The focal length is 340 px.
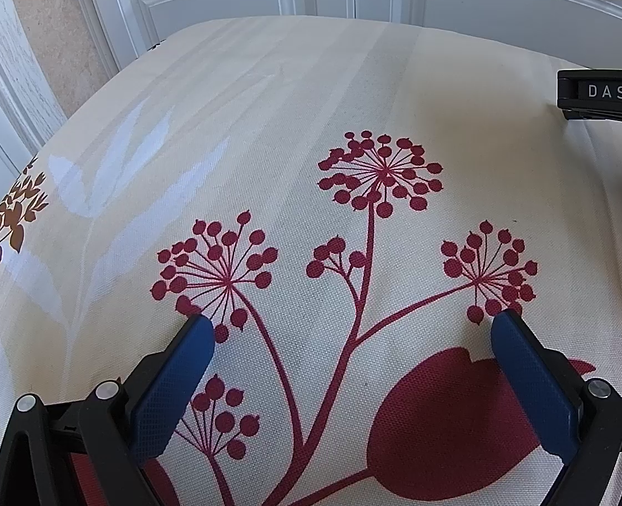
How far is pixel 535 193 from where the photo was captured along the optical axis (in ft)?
0.435

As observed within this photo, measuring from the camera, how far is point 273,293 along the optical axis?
124 mm

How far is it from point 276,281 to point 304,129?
87 millimetres

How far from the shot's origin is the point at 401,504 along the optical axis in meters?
0.081

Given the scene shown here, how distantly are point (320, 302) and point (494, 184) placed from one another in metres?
0.096

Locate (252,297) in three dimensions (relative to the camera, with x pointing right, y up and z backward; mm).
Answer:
(-22, -16, -124)

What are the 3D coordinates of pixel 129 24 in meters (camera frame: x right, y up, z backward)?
(-0.286, 0.325, -0.369)

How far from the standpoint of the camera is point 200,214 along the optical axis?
5.78 inches

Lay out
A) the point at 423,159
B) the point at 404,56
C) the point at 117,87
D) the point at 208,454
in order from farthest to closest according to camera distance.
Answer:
1. the point at 117,87
2. the point at 404,56
3. the point at 423,159
4. the point at 208,454

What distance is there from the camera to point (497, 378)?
0.097m

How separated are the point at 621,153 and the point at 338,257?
0.627 feet

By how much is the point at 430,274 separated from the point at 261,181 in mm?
85

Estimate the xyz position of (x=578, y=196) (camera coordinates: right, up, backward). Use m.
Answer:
(0.131, 0.025, -0.128)

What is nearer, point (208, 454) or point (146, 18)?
point (208, 454)

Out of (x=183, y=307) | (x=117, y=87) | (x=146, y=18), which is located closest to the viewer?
(x=183, y=307)

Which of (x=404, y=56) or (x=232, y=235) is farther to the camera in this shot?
(x=404, y=56)

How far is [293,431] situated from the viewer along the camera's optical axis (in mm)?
98

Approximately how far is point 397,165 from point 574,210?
9.0 centimetres

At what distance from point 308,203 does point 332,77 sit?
0.346 ft

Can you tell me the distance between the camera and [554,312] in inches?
4.08

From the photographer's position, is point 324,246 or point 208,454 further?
point 324,246

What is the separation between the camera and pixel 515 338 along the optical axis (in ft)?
0.282

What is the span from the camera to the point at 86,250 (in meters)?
0.144
